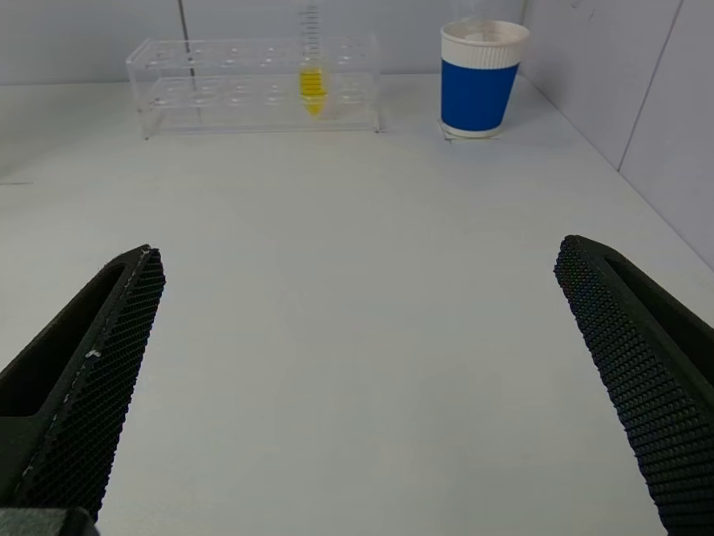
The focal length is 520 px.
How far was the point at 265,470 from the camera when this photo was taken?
23.0cm

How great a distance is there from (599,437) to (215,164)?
366 mm

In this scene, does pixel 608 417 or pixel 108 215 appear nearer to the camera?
pixel 608 417

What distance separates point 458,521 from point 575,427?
79 millimetres

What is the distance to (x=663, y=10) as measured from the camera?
399 millimetres

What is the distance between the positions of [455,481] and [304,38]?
0.542 m

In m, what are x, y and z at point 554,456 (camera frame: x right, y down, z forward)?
(0.089, 0.086, 0.241)

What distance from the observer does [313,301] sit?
0.321m

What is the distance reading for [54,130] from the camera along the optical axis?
524mm

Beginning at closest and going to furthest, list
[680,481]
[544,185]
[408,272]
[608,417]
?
1. [680,481]
2. [608,417]
3. [408,272]
4. [544,185]

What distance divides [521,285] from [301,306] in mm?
140

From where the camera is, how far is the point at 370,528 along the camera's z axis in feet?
0.694

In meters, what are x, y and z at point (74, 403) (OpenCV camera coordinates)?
(-0.043, 0.020, 0.075)

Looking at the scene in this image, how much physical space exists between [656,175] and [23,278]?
465 mm

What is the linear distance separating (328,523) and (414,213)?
24.9cm

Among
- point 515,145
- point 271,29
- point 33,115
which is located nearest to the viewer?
point 515,145

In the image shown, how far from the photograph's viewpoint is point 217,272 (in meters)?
0.342

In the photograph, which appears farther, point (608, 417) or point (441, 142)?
point (441, 142)

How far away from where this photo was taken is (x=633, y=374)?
0.313 feet

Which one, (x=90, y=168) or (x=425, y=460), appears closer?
(x=425, y=460)

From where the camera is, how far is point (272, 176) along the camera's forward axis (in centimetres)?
44.6

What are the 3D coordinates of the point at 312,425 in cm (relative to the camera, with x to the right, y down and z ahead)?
(-2.2, 7.6, 24.9)

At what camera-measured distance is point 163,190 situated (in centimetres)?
42.6
